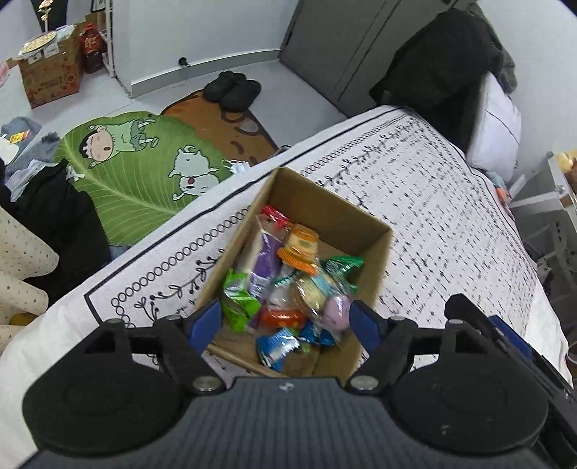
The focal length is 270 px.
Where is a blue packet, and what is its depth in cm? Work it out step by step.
Pixel: (273, 347)
Edge pixels: (262, 336), (287, 355)
Apparent size = √((287 - 262)² + (355 - 336)²) = 31 px
True size ≈ 3.3 cm
Depth = focal length × true size / apparent size = 270 × 3.3 / 31 = 28.7 cm
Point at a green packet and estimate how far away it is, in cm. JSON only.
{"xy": [239, 306], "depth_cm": 22.9}
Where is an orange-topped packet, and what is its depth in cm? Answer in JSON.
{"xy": [301, 246], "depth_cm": 28.1}
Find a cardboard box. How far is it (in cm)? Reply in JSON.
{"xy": [345, 228], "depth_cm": 32.3}
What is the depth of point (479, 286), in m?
0.42
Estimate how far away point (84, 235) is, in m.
0.61
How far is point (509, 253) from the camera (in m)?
0.50
